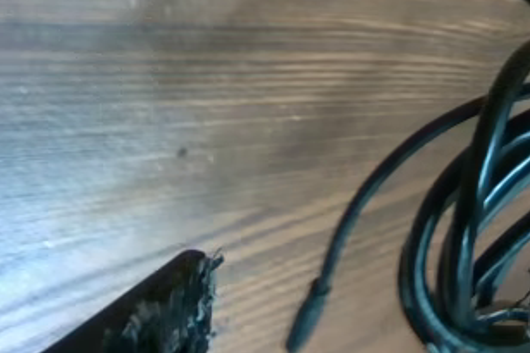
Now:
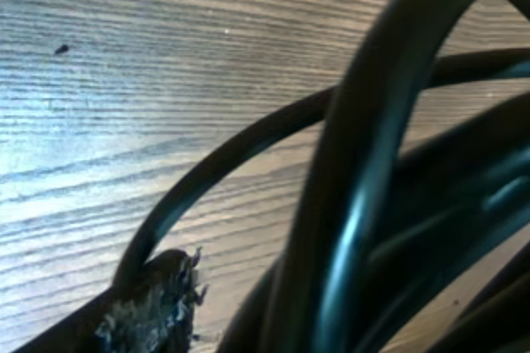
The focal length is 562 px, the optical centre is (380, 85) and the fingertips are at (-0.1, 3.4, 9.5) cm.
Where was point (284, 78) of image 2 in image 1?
[341, 147]
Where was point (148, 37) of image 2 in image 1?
[241, 132]
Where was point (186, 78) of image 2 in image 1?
[269, 159]
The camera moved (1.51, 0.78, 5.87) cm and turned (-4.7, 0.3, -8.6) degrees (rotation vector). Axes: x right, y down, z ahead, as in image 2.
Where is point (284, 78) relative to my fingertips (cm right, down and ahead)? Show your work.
In image 1: (341, 147)
Lens distortion: small
Corrected for the turn = (341, 147) rotated by (4.7, -0.3, 8.6) degrees = (333, 94)
Disparity in x = 333 - 284 = 49 px
Pixels from centre = 333 - 380 = -47 px
Depth = (focal length * move right - pixels from centre * move ahead) / disparity = (562 * 1.51 - (-47) * 5.87) / 49 = (848.62 - (-275.89)) / 49 = 1124.51 / 49 = 22.9 cm
Right of the camera = (x - centre x) * depth / focal length = (284 - 380) * 22.9 / 562 = -3.9 cm
Down from the camera = (y - centre y) * depth / focal length = (78 - 85) * 22.9 / 562 = -0.3 cm
From the fingertips = (right, down, depth) - fingertips = (-3.9, -0.3, 22.9) - (-0.1, 3.4, 9.5) = (-3.8, -3.7, 13.4) cm
Between the fingers? no
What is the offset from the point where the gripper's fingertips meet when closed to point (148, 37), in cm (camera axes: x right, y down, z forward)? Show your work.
In image 1: (241, 132)
Lens distortion: small
Corrected for the turn = (241, 132) rotated by (4.7, -0.3, 8.6) degrees = (236, 64)
Disparity in x = 236 - 148 = 88 px
Pixels from centre = 236 - 380 = -144 px
Depth = (focal length * move right - pixels from centre * move ahead) / disparity = (562 * 1.51 - (-144) * 5.87) / 88 = (848.62 - (-845.28)) / 88 = 1693.9 / 88 = 19.2 cm
Right of the camera = (x - centre x) * depth / focal length = (148 - 380) * 19.2 / 562 = -7.9 cm
Down from the camera = (y - centre y) * depth / focal length = (37 - 85) * 19.2 / 562 = -1.6 cm
From the fingertips = (right, down, depth) - fingertips = (-7.9, -1.6, 19.2) - (-0.1, 3.4, 9.5) = (-7.8, -5.0, 9.7) cm
Between the fingers? no
